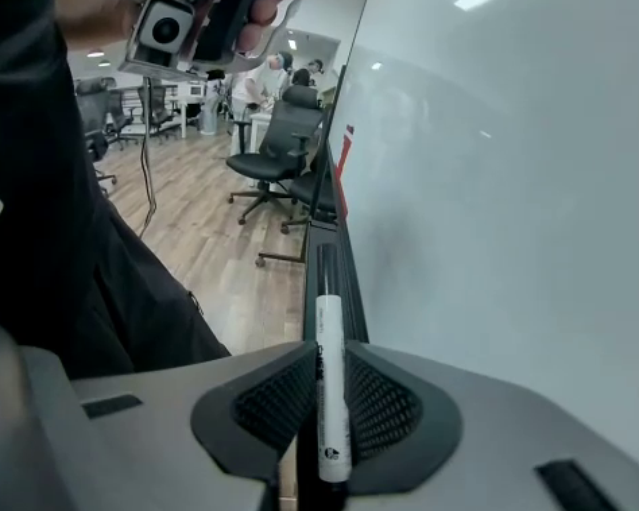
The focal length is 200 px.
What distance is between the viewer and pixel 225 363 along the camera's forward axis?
75 millimetres

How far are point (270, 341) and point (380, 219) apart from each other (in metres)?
1.037

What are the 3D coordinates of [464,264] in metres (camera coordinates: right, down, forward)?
(0.070, 0.005, 0.085)

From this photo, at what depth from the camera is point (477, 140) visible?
79mm

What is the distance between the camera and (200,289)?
119.7 cm

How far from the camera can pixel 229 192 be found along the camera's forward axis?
6.876ft

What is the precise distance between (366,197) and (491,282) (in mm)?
177

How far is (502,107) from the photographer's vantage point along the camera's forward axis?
6.0 centimetres

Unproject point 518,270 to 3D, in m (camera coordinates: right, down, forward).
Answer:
(0.075, 0.007, 0.057)

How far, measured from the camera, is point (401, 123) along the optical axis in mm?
164

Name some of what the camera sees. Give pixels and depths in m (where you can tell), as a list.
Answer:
- black tray [313,285]
- whiteboard marker [329,399]: 0.103 m

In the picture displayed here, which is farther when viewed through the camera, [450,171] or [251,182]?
[251,182]

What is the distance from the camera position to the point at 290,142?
62.13 inches

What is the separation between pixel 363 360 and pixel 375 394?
0.053 feet

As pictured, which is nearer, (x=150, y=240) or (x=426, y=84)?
(x=426, y=84)

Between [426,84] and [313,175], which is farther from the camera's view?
[313,175]

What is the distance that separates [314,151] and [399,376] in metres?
1.741

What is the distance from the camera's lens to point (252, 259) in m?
1.451
